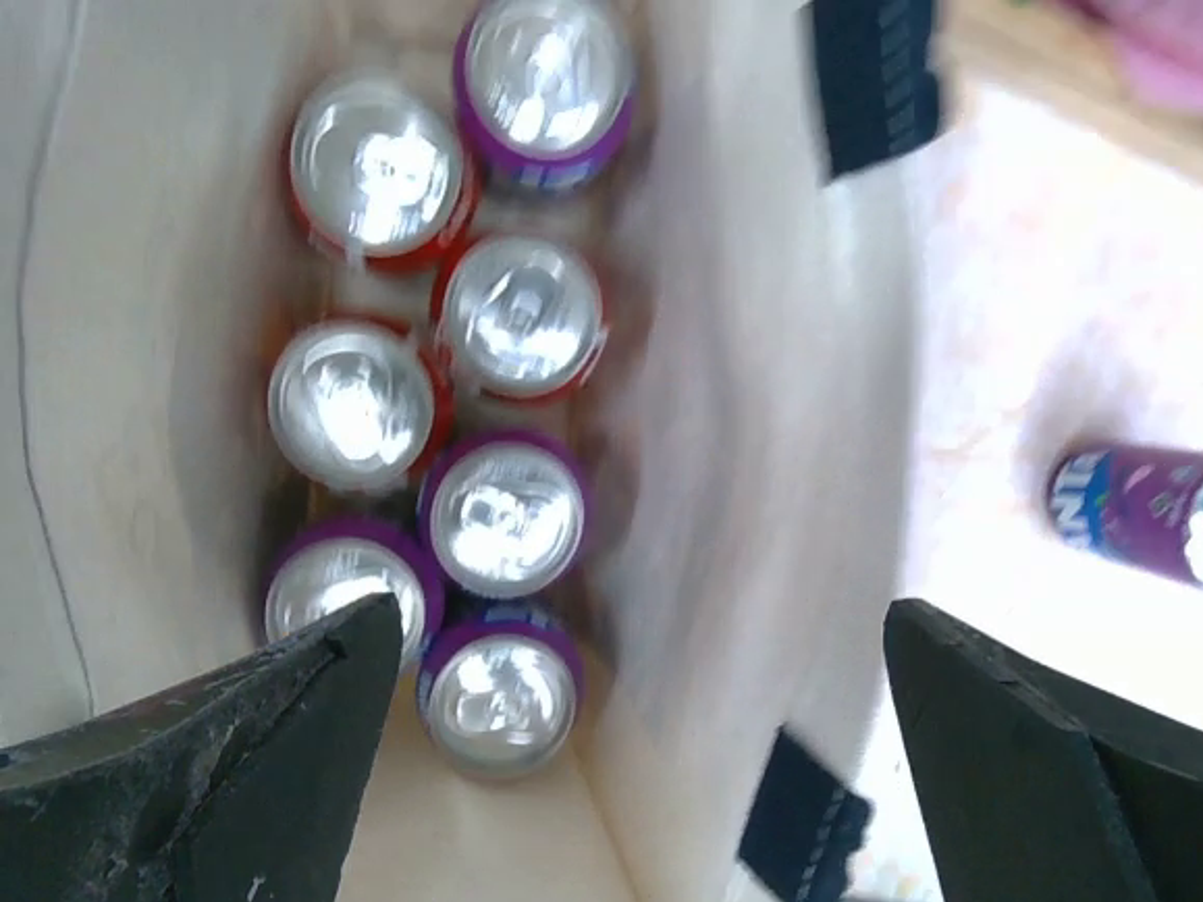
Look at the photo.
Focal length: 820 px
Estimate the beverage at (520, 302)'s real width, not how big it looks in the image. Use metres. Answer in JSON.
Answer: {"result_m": 0.057}
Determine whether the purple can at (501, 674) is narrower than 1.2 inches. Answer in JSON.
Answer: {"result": false}
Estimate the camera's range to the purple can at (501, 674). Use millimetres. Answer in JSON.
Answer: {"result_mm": 302}
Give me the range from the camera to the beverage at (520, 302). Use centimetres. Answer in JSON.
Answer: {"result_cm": 27.9}
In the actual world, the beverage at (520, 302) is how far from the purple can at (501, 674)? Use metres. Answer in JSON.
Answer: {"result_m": 0.135}
